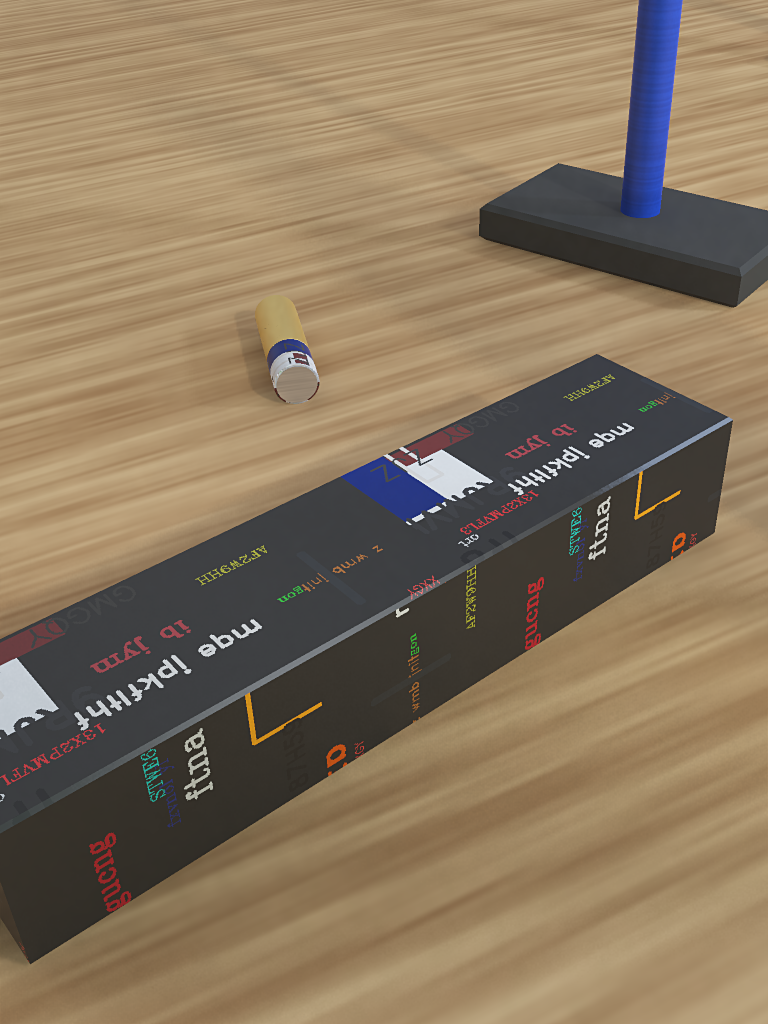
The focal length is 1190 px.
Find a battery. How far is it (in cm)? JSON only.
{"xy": [286, 350], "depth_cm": 37.1}
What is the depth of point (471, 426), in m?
0.290
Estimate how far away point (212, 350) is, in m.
0.403
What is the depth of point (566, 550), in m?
0.268
